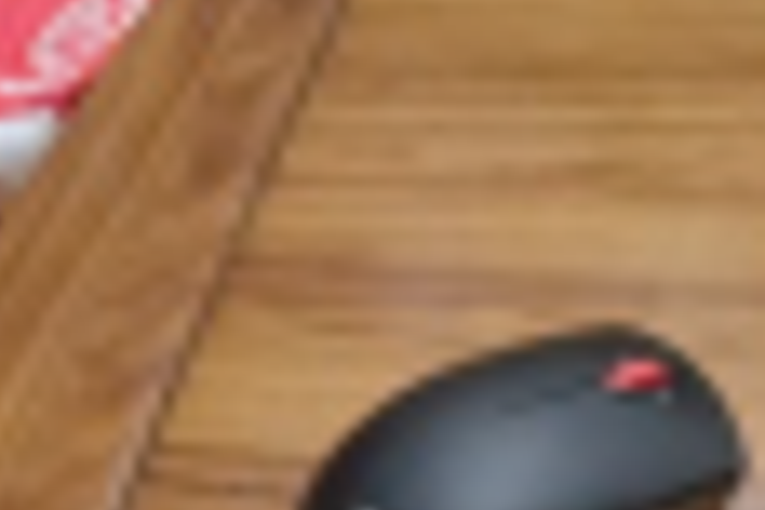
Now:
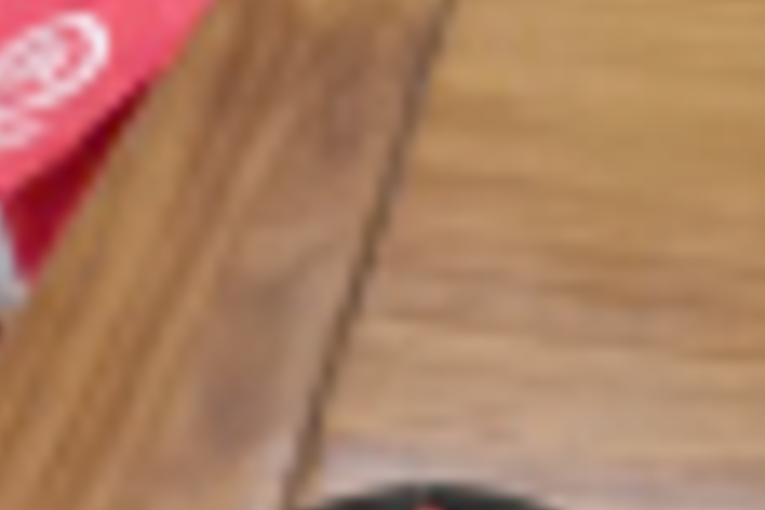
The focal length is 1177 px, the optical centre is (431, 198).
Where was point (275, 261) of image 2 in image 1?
[246, 73]
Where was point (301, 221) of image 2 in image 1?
[266, 48]
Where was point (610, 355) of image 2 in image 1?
[493, 109]
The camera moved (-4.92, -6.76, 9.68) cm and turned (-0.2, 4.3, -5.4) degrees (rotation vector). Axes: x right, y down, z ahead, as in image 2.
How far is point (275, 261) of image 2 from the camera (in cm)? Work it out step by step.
Same point in image 1: (246, 73)
Lens distortion: small
With the camera's turn undone = (246, 73) rotated by (0.2, -4.3, 5.4) degrees = (167, 46)
Shift in y = 46 − 261 = -215 px
Pixels from centre = 46 − 198 = -152 px
Depth = (focal length × move down − pixels from centre × move ahead) ÷ shift = (1177 × (-6.76) − (-152) × 9.68) ÷ (-215) = (-7956.52 − (-1471.36)) ÷ (-215) = -6485.16 ÷ (-215) = 30.2 cm
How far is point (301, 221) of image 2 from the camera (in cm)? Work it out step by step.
Same point in image 1: (266, 48)
Lens distortion: small
With the camera's turn undone = (266, 48) rotated by (0.2, -4.3, 5.4) degrees = (190, 23)
Shift in y = 23 − 221 = -198 px
Pixels from centre = 23 − 198 = -175 px
Depth = (focal length × move down − pixels from centre × move ahead) ÷ shift = (1177 × (-6.76) − (-175) × 9.68) ÷ (-198) = (-7956.52 − (-1694)) ÷ (-198) = -6262.52 ÷ (-198) = 31.6 cm
